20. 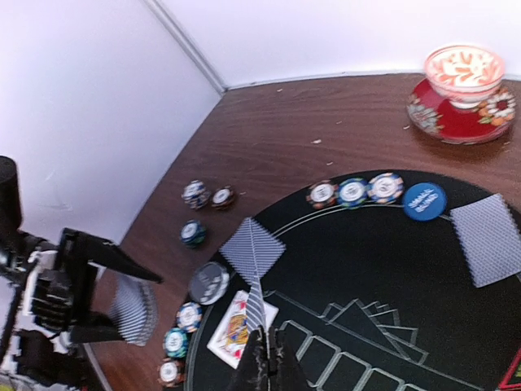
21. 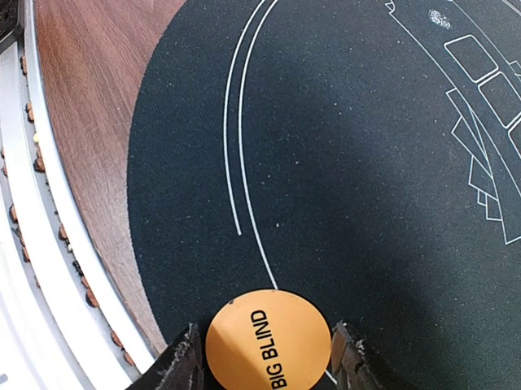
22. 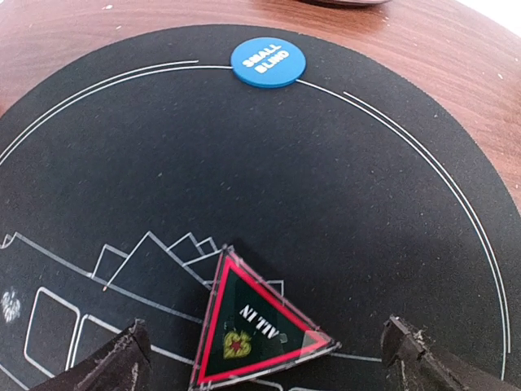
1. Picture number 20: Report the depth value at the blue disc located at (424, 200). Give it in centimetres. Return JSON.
{"value_cm": 26.8}
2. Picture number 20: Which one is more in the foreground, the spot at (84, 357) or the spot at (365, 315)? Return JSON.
{"value": "spot at (365, 315)"}
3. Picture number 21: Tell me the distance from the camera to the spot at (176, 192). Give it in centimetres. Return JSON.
{"value_cm": 11.0}
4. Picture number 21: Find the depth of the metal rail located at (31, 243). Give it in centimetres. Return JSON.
{"value_cm": 10.3}
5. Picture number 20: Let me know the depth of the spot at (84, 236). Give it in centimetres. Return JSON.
{"value_cm": 20.9}
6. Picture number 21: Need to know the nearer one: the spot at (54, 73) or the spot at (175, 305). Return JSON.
{"value": "spot at (175, 305)"}
